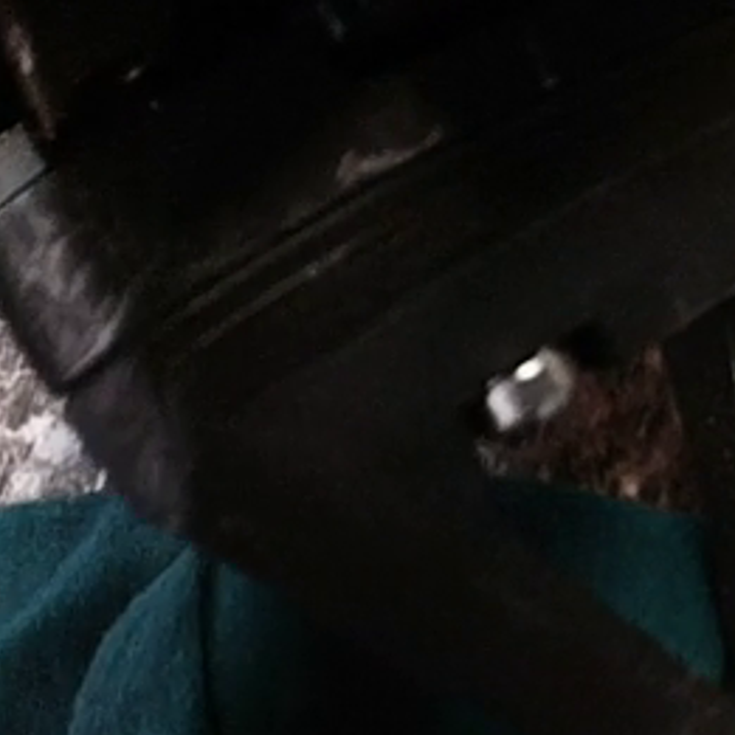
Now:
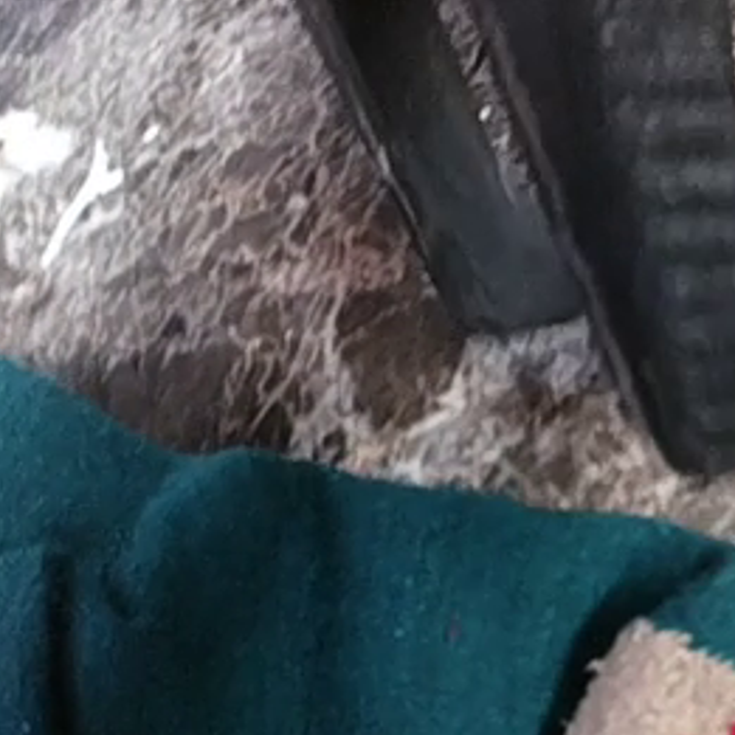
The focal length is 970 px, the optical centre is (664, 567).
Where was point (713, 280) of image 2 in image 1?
moved
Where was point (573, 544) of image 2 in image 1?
moved
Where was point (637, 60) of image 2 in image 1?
moved
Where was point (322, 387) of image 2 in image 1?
hidden
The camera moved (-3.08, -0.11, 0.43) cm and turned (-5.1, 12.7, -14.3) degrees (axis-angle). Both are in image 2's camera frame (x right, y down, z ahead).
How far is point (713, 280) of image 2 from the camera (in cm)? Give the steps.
Same point in image 1: it moved, so can't triangulate
Depth ≈ 6.1 cm
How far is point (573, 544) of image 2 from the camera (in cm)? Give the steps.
Same point in image 1: it moved, so can't triangulate
Depth ≈ 9.9 cm
